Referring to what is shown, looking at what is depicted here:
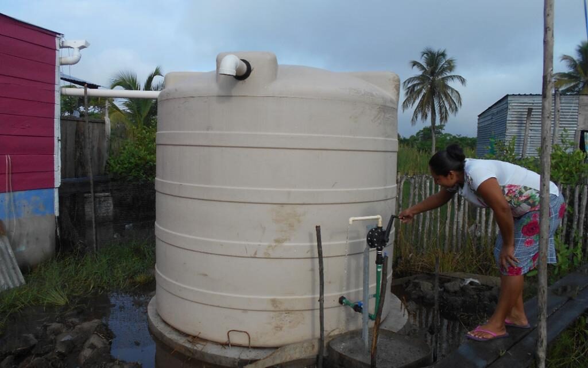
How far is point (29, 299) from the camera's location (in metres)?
4.72

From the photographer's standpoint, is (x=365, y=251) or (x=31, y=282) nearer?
(x=365, y=251)

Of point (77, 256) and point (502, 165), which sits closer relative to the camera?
point (502, 165)

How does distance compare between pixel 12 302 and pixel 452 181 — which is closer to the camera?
pixel 452 181

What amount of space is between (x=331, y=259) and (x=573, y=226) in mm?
3687

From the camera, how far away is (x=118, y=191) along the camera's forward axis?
6762 millimetres

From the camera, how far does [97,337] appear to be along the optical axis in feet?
12.7

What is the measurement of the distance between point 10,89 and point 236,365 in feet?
14.9

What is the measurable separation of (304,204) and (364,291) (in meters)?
0.79

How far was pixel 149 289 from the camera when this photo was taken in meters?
5.38

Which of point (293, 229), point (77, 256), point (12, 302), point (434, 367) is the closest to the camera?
point (434, 367)

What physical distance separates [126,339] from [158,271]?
2.40 feet

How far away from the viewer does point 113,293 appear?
522 centimetres

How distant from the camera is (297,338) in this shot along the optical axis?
3.51 m

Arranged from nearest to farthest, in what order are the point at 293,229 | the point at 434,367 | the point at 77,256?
the point at 434,367
the point at 293,229
the point at 77,256

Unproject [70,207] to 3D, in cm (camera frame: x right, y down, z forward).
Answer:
(-316, 34, 631)

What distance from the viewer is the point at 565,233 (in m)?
5.73

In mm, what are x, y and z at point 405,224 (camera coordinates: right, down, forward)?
(1601, 583, 6410)

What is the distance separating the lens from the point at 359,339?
347 cm

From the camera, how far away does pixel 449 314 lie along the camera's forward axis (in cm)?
484

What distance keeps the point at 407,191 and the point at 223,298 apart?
9553 millimetres

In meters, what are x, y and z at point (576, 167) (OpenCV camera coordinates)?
(3.58, -0.21, 5.64)

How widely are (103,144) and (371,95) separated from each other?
5.93 m
